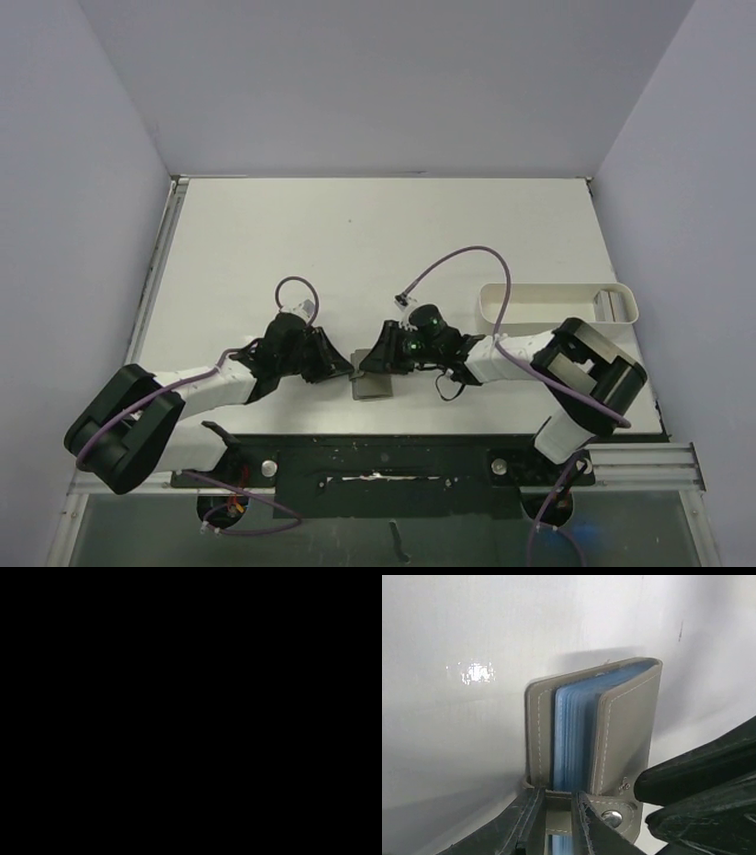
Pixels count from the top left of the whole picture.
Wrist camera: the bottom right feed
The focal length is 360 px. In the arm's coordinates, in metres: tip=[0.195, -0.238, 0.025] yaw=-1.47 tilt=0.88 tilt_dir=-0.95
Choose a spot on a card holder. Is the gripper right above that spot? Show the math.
Card holder: pixel (628, 733)
Going straight down, the gripper lands at: (553, 790)
Offset right in the image ≈ 0.041 m
Offset up in the image ≈ 0.015 m
Image right, in the arm's axes = (cos(yaw), sin(yaw)) = (cos(-1.47), sin(-1.47)) = (0.101, -0.995)
Image up, in the arm's axes = (-sin(yaw), cos(yaw)) = (0.995, 0.101)
Move = offset right × image right + offset up × image up = 0.041 × (0.101, -0.995) + 0.015 × (0.995, 0.101) = (0.019, -0.039) m
Target = tip + move = (0.195, -0.238) + (0.019, -0.039) = (0.214, -0.277) m
Length of the move = √(0.019² + (-0.039)²) = 0.043 m
Lined up (within 0.02 m)? 0.043 ≥ 0.02, so no
